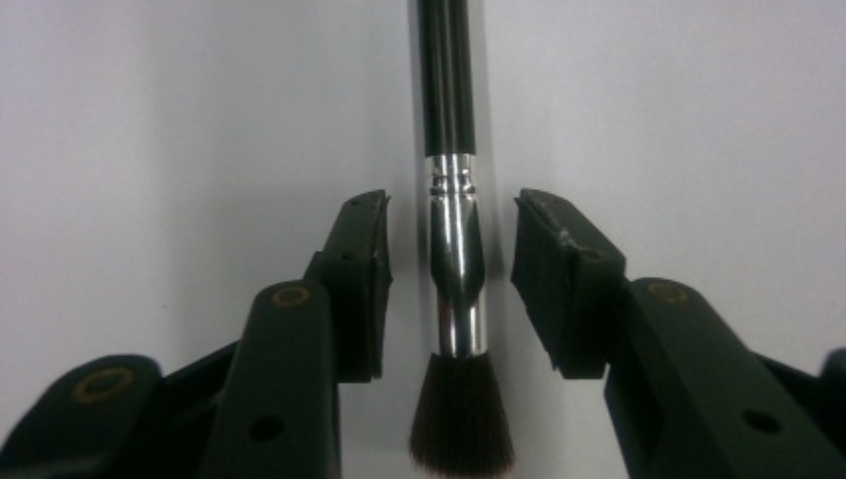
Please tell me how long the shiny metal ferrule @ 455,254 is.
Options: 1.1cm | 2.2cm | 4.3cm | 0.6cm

4.3cm

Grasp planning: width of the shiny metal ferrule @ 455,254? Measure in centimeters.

1.1cm

